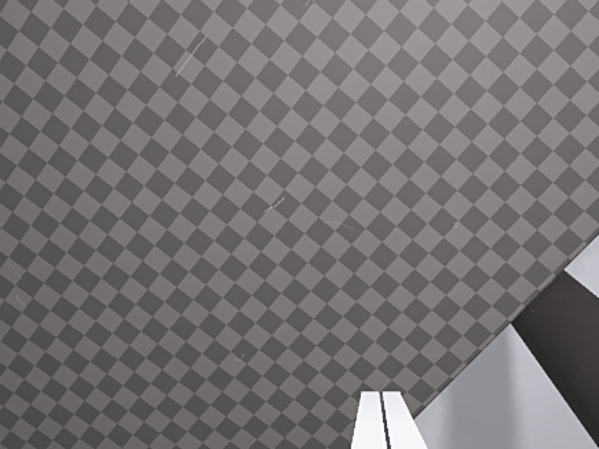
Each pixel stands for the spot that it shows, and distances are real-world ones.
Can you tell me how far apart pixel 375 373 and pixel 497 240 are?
9.5cm

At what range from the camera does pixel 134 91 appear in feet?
0.86

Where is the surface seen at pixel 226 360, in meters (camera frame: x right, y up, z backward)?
(-0.038, -0.072, -0.289)

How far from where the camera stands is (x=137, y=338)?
0.29 m

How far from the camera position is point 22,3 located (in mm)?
257

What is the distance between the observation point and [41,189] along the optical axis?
27.7 centimetres

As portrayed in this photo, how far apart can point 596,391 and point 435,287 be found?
0.22 meters

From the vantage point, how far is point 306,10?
246 mm

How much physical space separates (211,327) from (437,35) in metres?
0.18

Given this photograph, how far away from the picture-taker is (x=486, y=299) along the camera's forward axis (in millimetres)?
268

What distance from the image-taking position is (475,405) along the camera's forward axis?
3.417 feet

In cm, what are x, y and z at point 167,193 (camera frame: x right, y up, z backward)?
(-6.5, 1.5, -27.1)

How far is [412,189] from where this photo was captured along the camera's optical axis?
259 millimetres

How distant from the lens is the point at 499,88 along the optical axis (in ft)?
0.80

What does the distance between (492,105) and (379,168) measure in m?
0.06

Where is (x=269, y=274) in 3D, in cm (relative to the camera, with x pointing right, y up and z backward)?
(-1.5, -2.6, -27.6)
